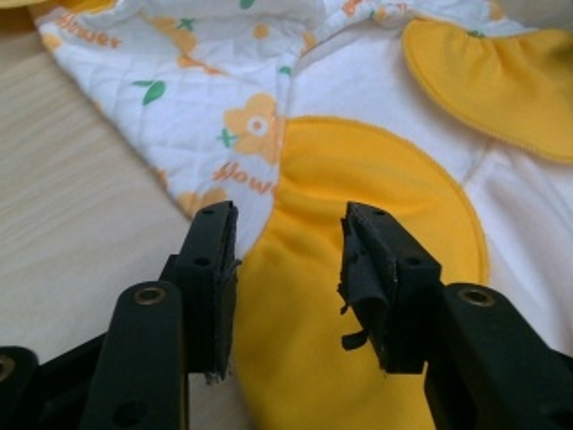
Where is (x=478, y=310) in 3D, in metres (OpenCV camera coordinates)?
(0.032, 0.016, 0.067)

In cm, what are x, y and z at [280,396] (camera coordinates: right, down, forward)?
(-0.2, 5.3, 11.3)

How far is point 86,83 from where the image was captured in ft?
0.51

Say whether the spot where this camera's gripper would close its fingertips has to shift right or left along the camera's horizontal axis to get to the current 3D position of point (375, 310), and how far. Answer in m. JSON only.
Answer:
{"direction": "right", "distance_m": 0.017}

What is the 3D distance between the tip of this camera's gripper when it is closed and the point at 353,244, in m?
0.02

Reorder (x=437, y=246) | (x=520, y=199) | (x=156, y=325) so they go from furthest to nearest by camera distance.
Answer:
(x=520, y=199) > (x=437, y=246) > (x=156, y=325)

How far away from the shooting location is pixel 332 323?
4.74 inches

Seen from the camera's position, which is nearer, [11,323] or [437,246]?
[11,323]

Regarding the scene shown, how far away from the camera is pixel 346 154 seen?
15.2 centimetres

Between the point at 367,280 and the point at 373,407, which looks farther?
the point at 373,407

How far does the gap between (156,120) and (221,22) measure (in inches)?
2.46

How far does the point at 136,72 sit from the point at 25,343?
11.3 centimetres

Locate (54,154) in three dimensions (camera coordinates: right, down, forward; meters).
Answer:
(-0.089, -0.023, 0.142)

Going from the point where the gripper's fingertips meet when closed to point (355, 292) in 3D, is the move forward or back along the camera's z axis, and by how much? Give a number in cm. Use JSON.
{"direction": "back", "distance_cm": 2.9}

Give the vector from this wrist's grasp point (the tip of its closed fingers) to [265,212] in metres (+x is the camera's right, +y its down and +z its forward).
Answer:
(-0.009, -0.008, 0.022)

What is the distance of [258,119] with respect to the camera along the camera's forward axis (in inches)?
5.97

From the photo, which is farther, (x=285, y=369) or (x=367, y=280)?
(x=285, y=369)

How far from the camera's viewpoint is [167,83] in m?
0.16

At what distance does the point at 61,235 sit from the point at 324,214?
0.302ft

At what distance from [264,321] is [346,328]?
2.5 cm

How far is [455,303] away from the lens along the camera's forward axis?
6.9 cm

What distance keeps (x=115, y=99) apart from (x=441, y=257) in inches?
5.45

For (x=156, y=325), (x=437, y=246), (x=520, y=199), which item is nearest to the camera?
(x=156, y=325)

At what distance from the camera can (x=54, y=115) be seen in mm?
149

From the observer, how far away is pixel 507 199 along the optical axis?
0.16 meters

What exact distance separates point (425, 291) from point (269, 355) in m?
0.06

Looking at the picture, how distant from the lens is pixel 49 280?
4.79 inches
